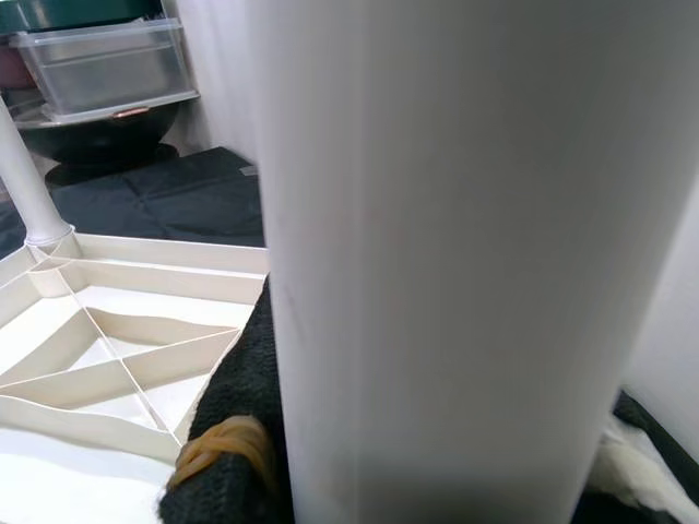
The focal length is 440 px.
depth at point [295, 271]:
6 centimeters
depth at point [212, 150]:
92 centimeters
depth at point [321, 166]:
5 centimeters
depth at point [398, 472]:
7 centimeters
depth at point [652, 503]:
7 centimeters
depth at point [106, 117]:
80 centimeters
